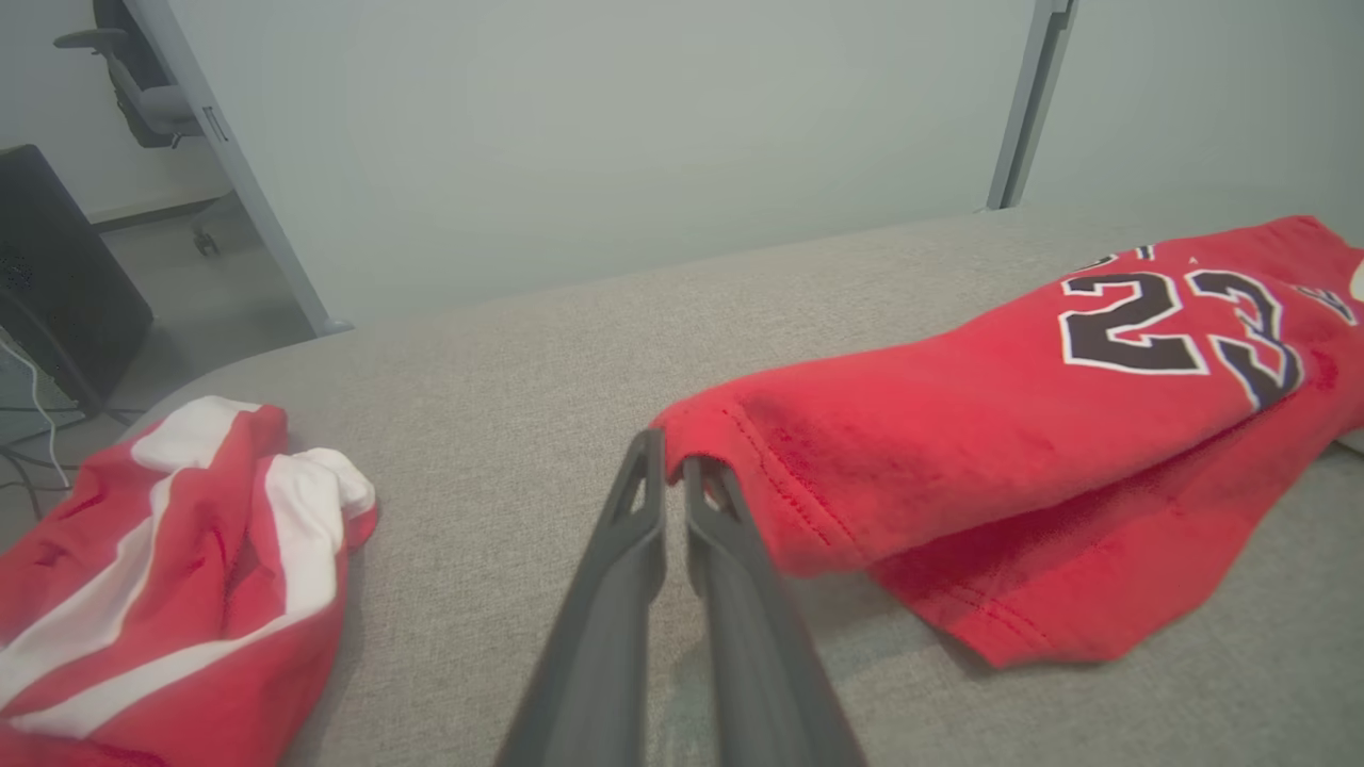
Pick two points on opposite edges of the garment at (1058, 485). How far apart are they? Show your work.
True size ~ 13.0 cm
Edge pixels: (999, 308), (1116, 656)
Size in the image = sqrt((1116 - 999)**2 + (656 - 308)**2) = 367 px
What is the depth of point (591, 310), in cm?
37.0
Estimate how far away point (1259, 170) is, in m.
0.808
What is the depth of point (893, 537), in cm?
12.5
